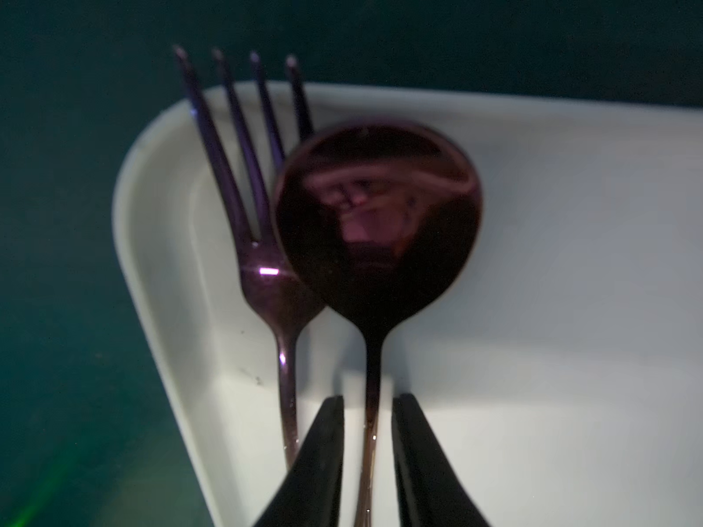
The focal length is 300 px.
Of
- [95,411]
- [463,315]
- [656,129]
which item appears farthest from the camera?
[95,411]

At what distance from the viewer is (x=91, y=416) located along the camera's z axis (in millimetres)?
118

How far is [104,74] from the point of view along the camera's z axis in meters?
0.063

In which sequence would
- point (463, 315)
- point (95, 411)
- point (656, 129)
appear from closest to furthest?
point (656, 129)
point (463, 315)
point (95, 411)

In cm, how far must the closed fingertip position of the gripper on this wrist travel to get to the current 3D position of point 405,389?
1.4

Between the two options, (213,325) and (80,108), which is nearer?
(80,108)

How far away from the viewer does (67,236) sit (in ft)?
0.269

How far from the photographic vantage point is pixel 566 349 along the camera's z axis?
0.279 feet

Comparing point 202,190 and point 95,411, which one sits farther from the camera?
point 95,411

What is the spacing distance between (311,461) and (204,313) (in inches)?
1.84

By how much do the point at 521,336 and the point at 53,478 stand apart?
0.204 m

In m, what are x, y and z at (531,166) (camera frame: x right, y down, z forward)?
(0.039, -0.020, 0.062)

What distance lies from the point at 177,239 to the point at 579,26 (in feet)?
0.309

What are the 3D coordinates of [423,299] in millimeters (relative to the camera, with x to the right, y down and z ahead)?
(17, 8, 71)

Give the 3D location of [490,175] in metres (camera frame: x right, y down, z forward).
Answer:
(0.031, -0.018, 0.064)

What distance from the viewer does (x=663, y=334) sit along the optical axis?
0.081m

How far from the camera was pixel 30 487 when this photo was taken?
0.478ft

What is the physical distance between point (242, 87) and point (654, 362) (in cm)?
12.9

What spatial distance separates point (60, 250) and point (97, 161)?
0.099ft

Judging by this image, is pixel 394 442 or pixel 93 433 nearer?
pixel 394 442

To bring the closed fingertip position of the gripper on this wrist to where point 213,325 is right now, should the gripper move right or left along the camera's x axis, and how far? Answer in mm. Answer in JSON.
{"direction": "left", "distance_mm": 48}

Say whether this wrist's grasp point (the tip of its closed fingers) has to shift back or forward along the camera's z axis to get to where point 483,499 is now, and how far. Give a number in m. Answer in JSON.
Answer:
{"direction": "forward", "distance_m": 0.028}

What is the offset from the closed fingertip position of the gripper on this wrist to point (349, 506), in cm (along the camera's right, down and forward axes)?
(-0.9, 4.6, 3.1)

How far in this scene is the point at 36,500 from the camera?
151 mm

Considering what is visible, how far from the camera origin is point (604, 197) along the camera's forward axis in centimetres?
6.4

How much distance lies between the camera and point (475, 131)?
60 mm

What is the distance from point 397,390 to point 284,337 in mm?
41
